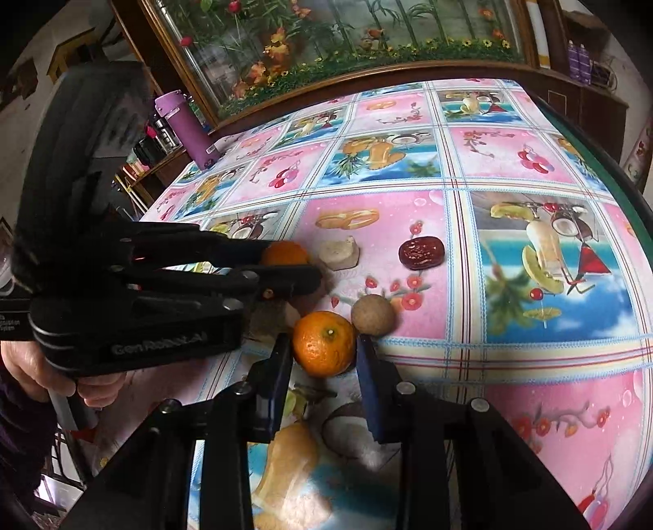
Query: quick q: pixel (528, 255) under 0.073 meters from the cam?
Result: No.
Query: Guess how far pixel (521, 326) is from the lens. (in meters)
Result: Roughly 0.099 meters.
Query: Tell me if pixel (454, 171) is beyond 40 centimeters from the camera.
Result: No.
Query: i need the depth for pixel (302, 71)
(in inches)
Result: Its depth is about 37.1 inches.
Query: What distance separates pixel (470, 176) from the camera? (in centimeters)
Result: The depth is 17.8 centimeters.
